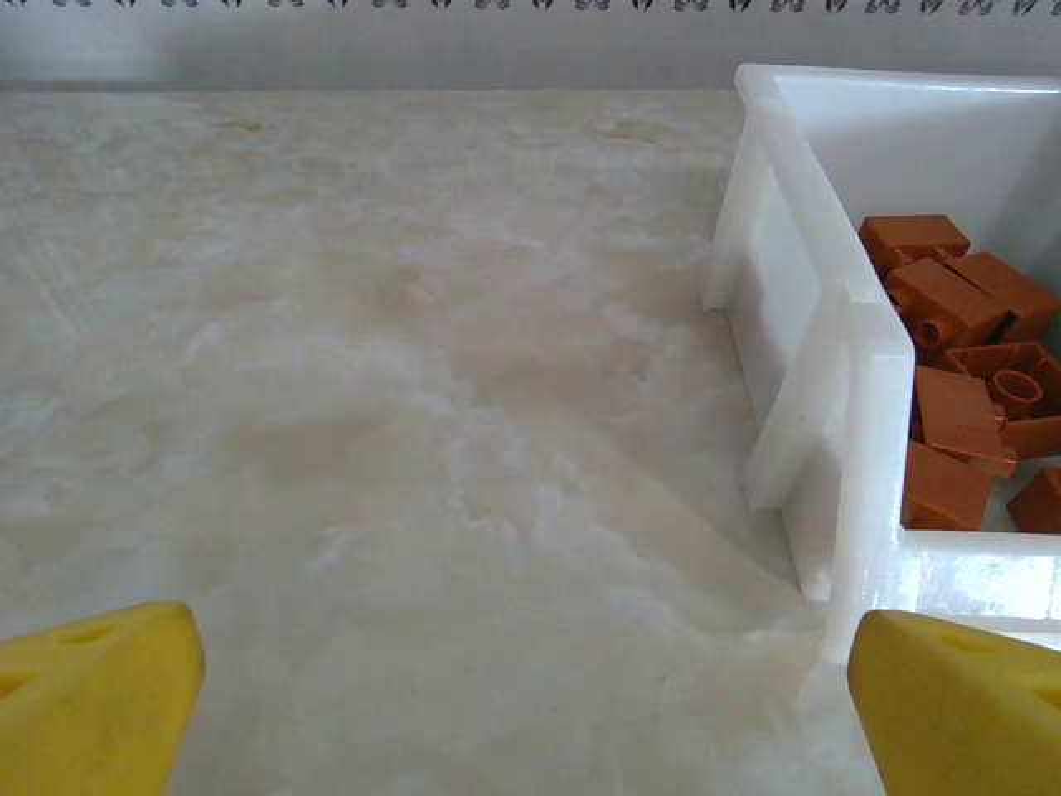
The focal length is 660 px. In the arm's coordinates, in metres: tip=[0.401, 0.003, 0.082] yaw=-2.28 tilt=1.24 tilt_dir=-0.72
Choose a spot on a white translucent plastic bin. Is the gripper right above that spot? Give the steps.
White translucent plastic bin: at (841, 148)
Spot straight below the gripper: (507, 779)
Offset right in the picture ≈ 0.109 m
Offset up in the picture ≈ 0.182 m
Picture right, in the arm's axes = (cos(yaw), sin(yaw)) = (cos(-2.28), sin(-2.28)) = (-0.651, -0.759)
Picture up, in the arm's axes = (-sin(yaw), cos(yaw)) = (0.759, -0.651)
Move = offset right · picture right + offset up · picture up = 0.109 · (-0.651, -0.759) + 0.182 · (0.759, -0.651) = (0.067, -0.201) m
Target = tip + move = (0.401, 0.003) + (0.067, -0.201) = (0.468, -0.198) m
Distance to move = √(0.067² + (-0.201)²) = 0.212 m
Lined up (within 0.02 m)? 0.212 ≥ 0.02, so no
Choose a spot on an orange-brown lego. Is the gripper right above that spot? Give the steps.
Orange-brown lego: at (1033, 307)
Spot straight below the gripper: (507, 779)
Offset right in the picture ≈ 0.163 m
Offset up in the picture ≈ 0.127 m
Picture right, in the arm's axes = (cos(yaw), sin(yaw)) = (cos(-2.28), sin(-2.28)) = (-0.651, -0.759)
Picture up, in the arm's axes = (-sin(yaw), cos(yaw)) = (0.759, -0.651)
Move = offset right · picture right + offset up · picture up = 0.163 · (-0.651, -0.759) + 0.127 · (0.759, -0.651) = (-0.010, -0.206) m
Target = tip + move = (0.401, 0.003) + (-0.010, -0.206) = (0.391, -0.203) m
Distance to move = √((-0.010)² + (-0.206)²) = 0.206 m
Lined up (within 0.02 m)? 0.206 ≥ 0.02, so no
